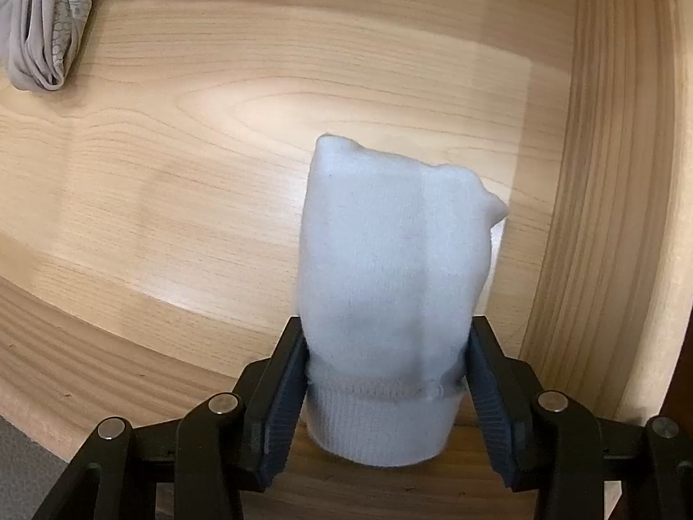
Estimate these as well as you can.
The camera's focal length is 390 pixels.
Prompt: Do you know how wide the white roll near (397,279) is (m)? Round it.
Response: 0.05 m

